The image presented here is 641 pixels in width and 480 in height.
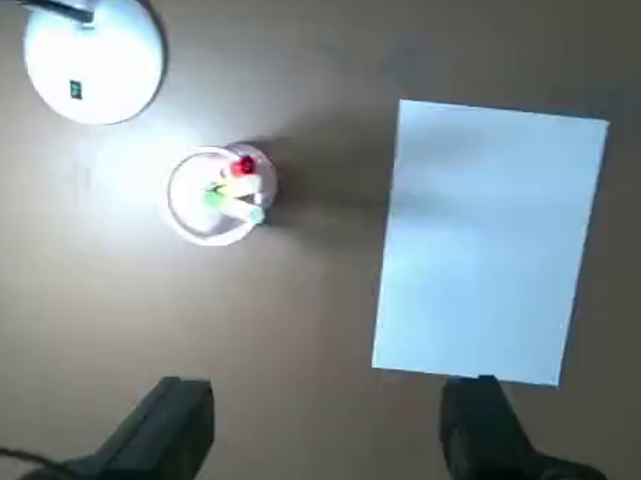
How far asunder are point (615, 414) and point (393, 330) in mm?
276

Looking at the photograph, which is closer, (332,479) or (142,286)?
(142,286)

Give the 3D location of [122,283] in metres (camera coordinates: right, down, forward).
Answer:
(-0.217, 0.048, 0.614)

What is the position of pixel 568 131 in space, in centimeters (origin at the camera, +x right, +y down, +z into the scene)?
(25.3, -11.1, 52.4)

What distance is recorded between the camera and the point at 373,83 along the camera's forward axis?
53.2 centimetres

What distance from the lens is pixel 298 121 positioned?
0.55 metres

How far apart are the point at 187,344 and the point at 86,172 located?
0.713 feet

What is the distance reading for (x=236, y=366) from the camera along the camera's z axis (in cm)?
62.6

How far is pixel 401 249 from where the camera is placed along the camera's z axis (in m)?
0.57

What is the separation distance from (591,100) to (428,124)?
16.7 centimetres

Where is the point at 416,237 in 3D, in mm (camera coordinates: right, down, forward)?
(103, -2, 567)

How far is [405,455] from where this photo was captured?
2.084ft

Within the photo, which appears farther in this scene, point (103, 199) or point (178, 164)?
point (103, 199)

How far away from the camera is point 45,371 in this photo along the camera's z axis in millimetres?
652

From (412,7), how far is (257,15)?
154 mm

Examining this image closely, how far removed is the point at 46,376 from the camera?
2.145 feet

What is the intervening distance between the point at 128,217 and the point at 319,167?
214 mm

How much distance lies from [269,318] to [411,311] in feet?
0.52

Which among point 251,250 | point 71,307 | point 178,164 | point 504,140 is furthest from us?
point 71,307

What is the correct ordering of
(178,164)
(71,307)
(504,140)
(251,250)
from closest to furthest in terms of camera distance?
(178,164)
(504,140)
(251,250)
(71,307)

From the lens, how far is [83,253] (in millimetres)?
610

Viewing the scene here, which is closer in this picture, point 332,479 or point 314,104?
point 314,104

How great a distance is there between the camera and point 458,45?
515 mm
